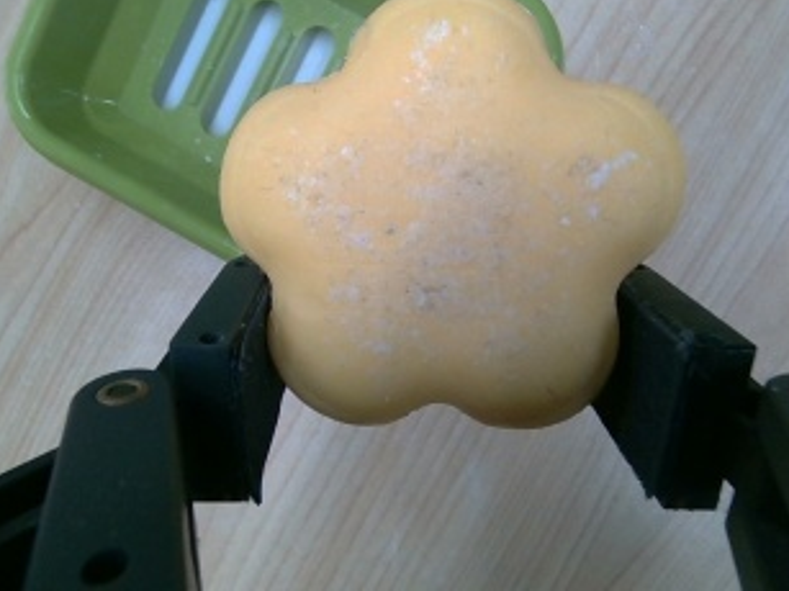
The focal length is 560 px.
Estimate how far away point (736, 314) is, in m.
0.163
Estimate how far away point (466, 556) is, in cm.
18.1
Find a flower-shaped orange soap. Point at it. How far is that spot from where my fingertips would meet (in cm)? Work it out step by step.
Where the fingertips would meet: at (425, 314), depth ≈ 11.2 cm
Flower-shaped orange soap: at (453, 183), depth ≈ 7.0 cm
Forward = object depth - fingertip depth = 7.0 - 11.2 = -4.2 cm
Right of the fingertips ≈ -0.1 cm
Down from the fingertips ≈ -1.9 cm
Total distance = √(forward² + right² + down²) = √((-4.2)² + (-0.1)² + (-1.9)²) = 4.6 cm
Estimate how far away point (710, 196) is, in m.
0.160
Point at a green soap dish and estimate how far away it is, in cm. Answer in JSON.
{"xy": [150, 52], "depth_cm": 15.5}
